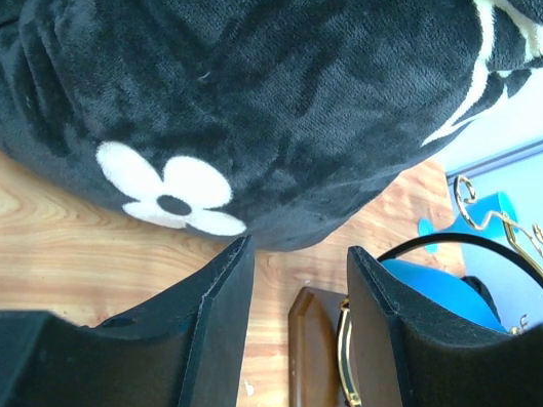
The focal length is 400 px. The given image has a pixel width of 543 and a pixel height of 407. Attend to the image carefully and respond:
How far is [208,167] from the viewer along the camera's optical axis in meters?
0.267

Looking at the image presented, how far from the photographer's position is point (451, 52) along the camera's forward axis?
209 millimetres

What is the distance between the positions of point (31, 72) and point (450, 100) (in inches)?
10.65

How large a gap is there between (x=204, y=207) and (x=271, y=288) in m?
0.225

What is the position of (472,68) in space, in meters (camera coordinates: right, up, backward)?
(0.116, 0.079, -0.222)

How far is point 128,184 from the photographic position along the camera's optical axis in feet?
0.932

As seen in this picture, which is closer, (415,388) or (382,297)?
(415,388)

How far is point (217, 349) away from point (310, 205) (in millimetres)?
229

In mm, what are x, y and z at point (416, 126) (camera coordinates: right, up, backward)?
(97, 52, -261)

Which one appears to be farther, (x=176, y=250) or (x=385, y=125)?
(x=176, y=250)

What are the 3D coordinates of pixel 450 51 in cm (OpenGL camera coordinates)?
(9.7, 8.2, -20.9)

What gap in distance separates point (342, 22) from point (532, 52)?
0.120 metres

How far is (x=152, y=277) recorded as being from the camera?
1.306 feet

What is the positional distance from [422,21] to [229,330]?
18.1 centimetres

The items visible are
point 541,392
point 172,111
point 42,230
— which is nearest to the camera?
point 541,392

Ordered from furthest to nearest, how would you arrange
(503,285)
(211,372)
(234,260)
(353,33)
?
1. (503,285)
2. (353,33)
3. (234,260)
4. (211,372)

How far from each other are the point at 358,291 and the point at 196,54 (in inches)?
6.73

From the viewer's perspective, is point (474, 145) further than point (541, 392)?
Yes

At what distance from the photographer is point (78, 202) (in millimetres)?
374

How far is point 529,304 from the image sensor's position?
32.48 inches

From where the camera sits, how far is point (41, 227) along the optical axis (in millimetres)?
348

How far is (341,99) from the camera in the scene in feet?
0.758

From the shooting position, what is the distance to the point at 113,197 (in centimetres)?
30.0
